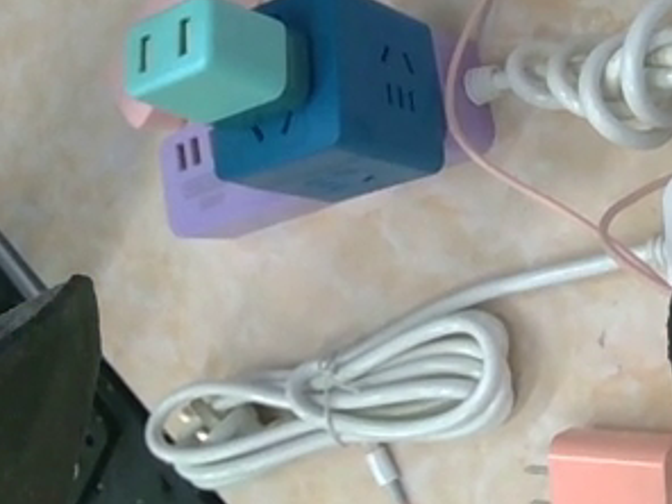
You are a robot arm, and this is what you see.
Query: Length of the straight line joining the point at column 273, row 271 and the point at column 196, row 471 (centimetres)? Return JSON.
Result: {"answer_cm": 9.3}
Query: Length of the straight line joining the point at column 434, row 212 and the point at column 300, row 44 (centimetres)? Return JSON.
Result: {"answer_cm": 11.2}
Query: Length of the straight line joining the point at column 271, row 66 and the point at column 348, row 416 (centimetres)? Return JSON.
Result: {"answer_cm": 15.3}
Query: Which is nearer in depth, the point at column 273, row 271 or the point at column 71, row 228? Return JSON.
Result: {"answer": "point at column 273, row 271"}
Query: I need to know if the point at column 300, row 44 is closer than 60cm to the camera. Return JSON.
Result: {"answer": true}
Query: Is the point at column 348, row 416 farther from the camera than the point at column 271, row 66? Return JSON.
Result: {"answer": true}
Query: Along the viewing direction, how far away is the point at column 196, row 471 (centimetres)? Return JSON.
Result: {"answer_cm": 43.6}
Query: How far away from the viewer does the point at column 434, row 212 sit (centimetres)? Return JSON.
Result: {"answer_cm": 40.0}
